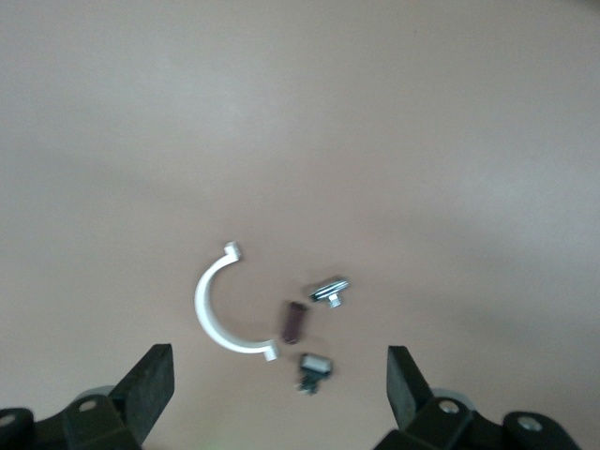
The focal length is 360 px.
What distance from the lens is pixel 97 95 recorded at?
21.76 inches

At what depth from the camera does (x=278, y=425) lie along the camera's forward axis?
24.79 inches

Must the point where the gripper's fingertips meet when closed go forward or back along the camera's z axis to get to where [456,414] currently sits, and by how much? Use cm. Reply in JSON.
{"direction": "back", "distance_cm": 6.4}

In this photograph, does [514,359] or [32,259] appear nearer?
[514,359]

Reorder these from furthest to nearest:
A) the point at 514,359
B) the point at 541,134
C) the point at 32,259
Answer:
the point at 32,259
the point at 514,359
the point at 541,134

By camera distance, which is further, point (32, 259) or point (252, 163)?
point (32, 259)

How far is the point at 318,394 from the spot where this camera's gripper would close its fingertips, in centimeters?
49.8

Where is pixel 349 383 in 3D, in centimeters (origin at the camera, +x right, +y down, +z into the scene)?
(7.7, 25.8, 60.3)

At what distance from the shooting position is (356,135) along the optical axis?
52.9cm

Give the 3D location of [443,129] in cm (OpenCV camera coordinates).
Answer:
(20.1, -14.2, 51.7)

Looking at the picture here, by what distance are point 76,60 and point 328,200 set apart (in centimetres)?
43.7

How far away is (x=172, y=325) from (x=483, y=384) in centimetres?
52.2

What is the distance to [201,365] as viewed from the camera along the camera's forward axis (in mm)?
622

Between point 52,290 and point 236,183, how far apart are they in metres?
0.381

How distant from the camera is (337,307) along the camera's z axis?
579mm

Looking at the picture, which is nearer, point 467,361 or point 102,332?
point 467,361

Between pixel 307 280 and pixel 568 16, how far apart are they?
50.9 centimetres

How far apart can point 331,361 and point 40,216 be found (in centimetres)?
53.9

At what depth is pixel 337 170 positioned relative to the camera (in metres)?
0.541

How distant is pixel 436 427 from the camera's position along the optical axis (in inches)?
3.79

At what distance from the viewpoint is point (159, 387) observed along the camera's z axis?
13.9 cm

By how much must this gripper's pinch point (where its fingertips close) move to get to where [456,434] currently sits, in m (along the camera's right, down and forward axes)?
(0.050, -0.009, -0.071)

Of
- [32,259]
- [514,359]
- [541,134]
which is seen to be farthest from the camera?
[32,259]

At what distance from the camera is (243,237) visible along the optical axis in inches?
22.55

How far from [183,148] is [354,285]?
33.9 cm

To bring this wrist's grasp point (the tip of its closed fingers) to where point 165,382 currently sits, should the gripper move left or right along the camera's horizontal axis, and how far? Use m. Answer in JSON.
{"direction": "left", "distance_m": 0.045}

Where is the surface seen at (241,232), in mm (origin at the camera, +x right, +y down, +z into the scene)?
(-97, 6, 572)
